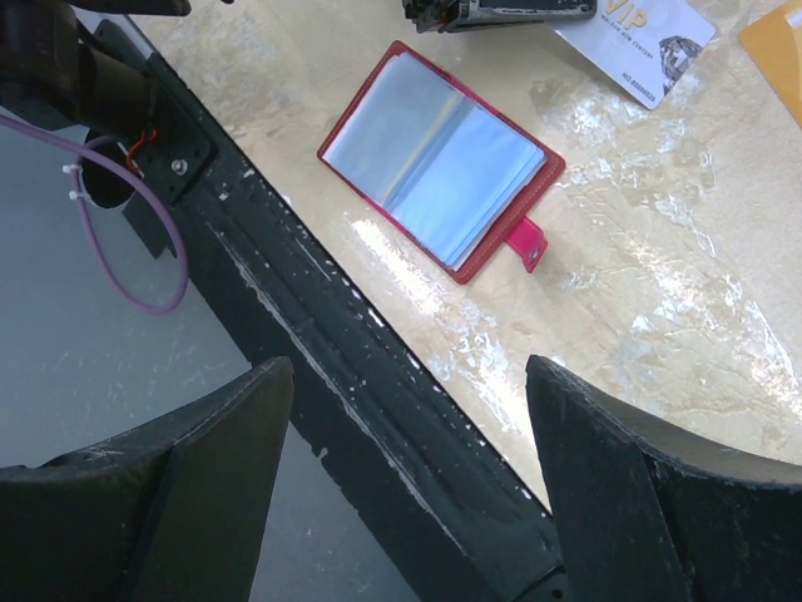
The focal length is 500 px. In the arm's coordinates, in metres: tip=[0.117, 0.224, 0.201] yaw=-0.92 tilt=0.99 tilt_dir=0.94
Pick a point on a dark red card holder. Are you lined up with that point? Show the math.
Dark red card holder: pixel (514, 228)
Going straight down, the gripper lands at: (523, 351)
Offset right in the picture ≈ -0.004 m
Offset up in the picture ≈ 0.080 m
Picture right, in the arm's axes = (cos(yaw), sin(yaw)) = (cos(-0.92), sin(-0.92)) = (0.606, -0.796)
Picture up, in the arm's axes = (-sin(yaw), cos(yaw)) = (0.796, 0.606)
Move = offset right × picture right + offset up × picture up = -0.004 × (0.606, -0.796) + 0.080 × (0.796, 0.606) = (0.061, 0.052) m
Target = tip + move = (0.117, 0.224) + (0.061, 0.052) = (0.178, 0.276) m
Distance to move = √(0.061² + 0.052²) = 0.080 m
Lined up (within 0.02 m)? 0.080 ≥ 0.02, so no
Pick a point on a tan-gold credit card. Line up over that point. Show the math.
Tan-gold credit card: pixel (772, 38)
Going straight down, the gripper lands at: (523, 351)
Offset right in the picture ≈ 0.138 m
Offset up in the picture ≈ 0.174 m
Picture right, in the arm's axes = (cos(yaw), sin(yaw)) = (cos(-0.92), sin(-0.92)) = (0.606, -0.796)
Picture up, in the arm's axes = (-sin(yaw), cos(yaw)) = (0.796, 0.606)
Move = offset right × picture right + offset up × picture up = 0.138 × (0.606, -0.796) + 0.174 × (0.796, 0.606) = (0.222, -0.004) m
Target = tip + move = (0.117, 0.224) + (0.222, -0.004) = (0.339, 0.220) m
Distance to move = √(0.222² + (-0.004)²) = 0.222 m
Lined up to begin with (within 0.02 m)? 0.222 ≥ 0.02, so no
